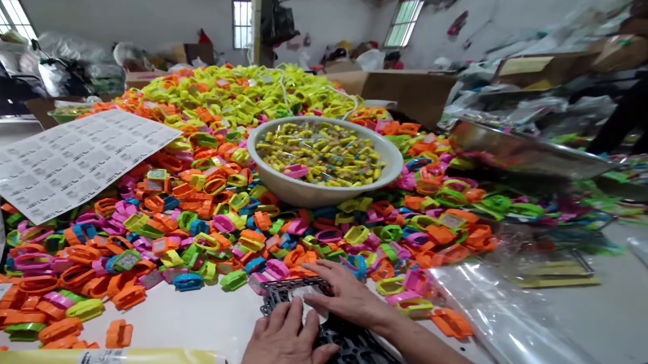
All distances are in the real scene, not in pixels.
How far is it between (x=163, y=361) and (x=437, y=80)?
178.6 centimetres

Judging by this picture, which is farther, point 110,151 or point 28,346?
point 110,151

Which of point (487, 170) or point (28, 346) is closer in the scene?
point (28, 346)

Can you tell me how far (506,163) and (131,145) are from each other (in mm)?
851

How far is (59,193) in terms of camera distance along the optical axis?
0.425 metres

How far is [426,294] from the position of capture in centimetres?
50.6

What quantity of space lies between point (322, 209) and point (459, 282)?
31.3cm

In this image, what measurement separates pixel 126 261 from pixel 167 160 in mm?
357

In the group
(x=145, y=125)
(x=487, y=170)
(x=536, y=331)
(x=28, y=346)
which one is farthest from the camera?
(x=487, y=170)

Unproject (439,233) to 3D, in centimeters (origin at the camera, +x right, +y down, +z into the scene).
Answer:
(22.8, 14.9, 61.8)

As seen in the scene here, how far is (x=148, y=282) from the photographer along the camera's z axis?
38.4 cm

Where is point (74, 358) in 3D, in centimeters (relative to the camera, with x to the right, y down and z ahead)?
(-31.2, 29.9, 20.1)

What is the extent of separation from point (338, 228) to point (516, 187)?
18.22 inches

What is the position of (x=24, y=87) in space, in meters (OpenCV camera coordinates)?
(-4.462, -2.006, 3.194)

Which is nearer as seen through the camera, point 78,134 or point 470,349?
point 470,349

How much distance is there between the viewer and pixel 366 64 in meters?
3.143

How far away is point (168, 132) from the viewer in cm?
58.8

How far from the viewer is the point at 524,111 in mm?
3350

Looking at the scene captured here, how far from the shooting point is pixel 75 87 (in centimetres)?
354.9

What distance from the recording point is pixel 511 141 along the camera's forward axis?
0.741 meters

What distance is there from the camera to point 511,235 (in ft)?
1.994

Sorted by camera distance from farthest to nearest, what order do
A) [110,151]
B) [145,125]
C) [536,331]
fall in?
[145,125], [110,151], [536,331]

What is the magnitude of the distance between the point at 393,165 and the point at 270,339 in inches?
21.81
